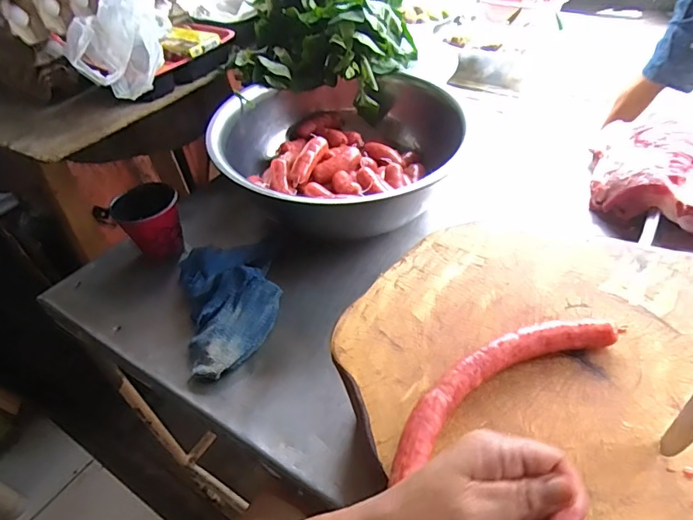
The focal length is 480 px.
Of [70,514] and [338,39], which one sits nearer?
[338,39]

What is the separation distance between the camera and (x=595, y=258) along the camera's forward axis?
1.652 feet

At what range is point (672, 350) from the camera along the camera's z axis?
0.42 meters

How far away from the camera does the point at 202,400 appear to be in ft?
1.76

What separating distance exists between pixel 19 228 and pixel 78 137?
86.4 cm

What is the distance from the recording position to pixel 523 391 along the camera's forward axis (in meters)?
0.40

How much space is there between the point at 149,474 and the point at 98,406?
0.789 ft

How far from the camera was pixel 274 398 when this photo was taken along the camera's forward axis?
53.4cm

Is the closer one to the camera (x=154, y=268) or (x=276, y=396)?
(x=276, y=396)

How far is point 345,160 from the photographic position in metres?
0.71

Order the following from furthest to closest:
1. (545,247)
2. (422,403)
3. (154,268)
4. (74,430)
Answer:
(74,430), (154,268), (545,247), (422,403)

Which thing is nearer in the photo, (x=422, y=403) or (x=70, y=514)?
(x=422, y=403)

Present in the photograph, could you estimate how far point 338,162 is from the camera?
0.70 m

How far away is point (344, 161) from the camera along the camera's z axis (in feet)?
2.33

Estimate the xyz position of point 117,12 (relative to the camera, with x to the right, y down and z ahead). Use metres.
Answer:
(-0.309, -0.336, 0.670)

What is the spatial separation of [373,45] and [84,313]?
56.8 cm

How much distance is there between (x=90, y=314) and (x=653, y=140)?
2.681 ft

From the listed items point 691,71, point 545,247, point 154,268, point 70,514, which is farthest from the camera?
point 691,71

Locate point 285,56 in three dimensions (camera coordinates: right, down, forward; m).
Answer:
(-0.098, -0.332, 0.792)

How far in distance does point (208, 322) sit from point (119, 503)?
81.4 centimetres

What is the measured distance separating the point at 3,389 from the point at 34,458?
18.0 cm

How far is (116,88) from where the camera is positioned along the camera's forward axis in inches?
26.31

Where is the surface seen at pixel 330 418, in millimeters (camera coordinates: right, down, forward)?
(-17, 167, 509)
